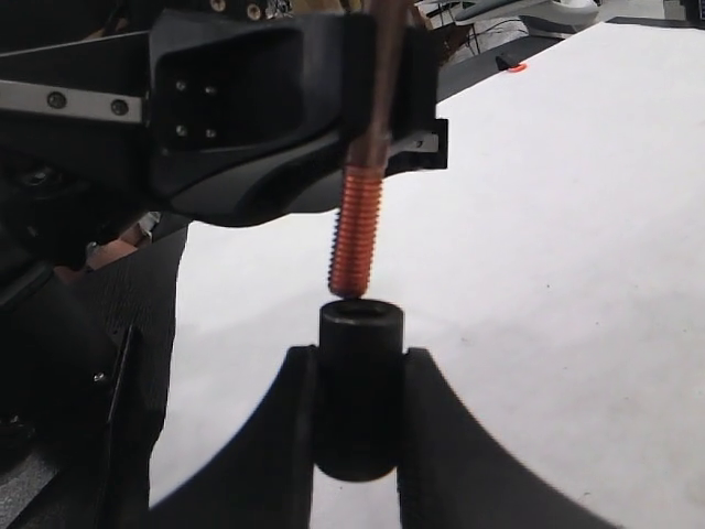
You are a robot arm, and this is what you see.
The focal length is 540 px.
the spot at <362, 382> depth ... 10.7 centimetres
the spot at <642, 54> range from camera ... 58.2 centimetres
measured depth of the black sleeve at <360, 409> ... 10.7 centimetres
the spot at <87, 509> depth from viewpoint ... 32.9 centimetres
viewer distance to the spot at <458, 127> ... 60.9 centimetres
